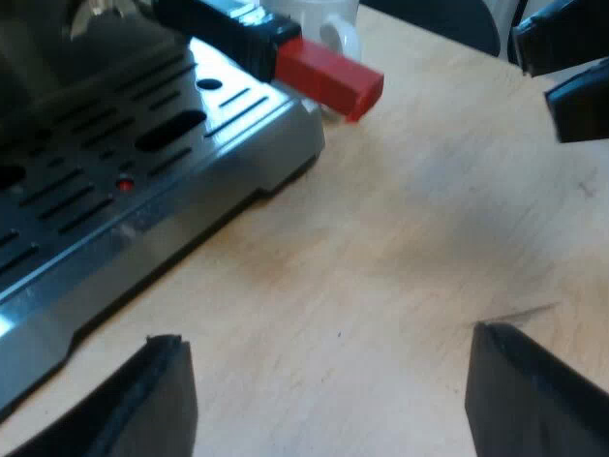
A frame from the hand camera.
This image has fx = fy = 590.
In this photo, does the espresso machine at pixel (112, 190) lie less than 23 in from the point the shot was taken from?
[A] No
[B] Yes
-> B
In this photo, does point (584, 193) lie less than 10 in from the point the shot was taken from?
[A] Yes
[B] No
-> B
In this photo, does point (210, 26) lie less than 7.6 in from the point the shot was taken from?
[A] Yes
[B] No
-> B
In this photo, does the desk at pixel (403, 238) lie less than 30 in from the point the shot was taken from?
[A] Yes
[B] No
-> A
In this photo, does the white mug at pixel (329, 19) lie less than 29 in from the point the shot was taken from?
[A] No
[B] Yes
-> B
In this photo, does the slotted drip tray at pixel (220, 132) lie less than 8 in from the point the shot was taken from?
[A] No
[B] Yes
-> A
